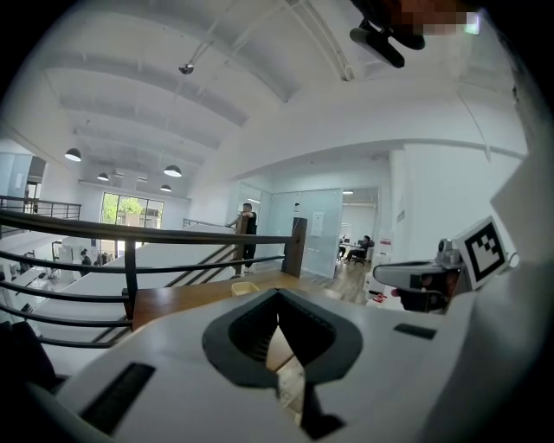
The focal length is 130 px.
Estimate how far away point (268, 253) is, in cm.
435.7
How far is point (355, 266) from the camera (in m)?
4.241
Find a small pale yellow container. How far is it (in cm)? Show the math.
Location: (244, 288)
Opposite edges: (231, 290), (256, 285)
Apparent size = √((256 − 231)² + (290 − 285)²) = 25 px
Physical size ≈ 13.1 cm
Depth = focal length × physical size ÷ apparent size = 130 × 13.1 ÷ 25 = 68.1 cm
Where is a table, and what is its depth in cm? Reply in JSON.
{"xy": [173, 303], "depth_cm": 41.8}
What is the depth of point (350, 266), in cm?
421.5
